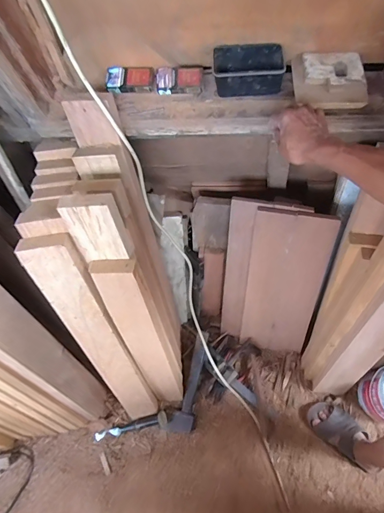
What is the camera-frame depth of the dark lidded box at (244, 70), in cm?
70.5
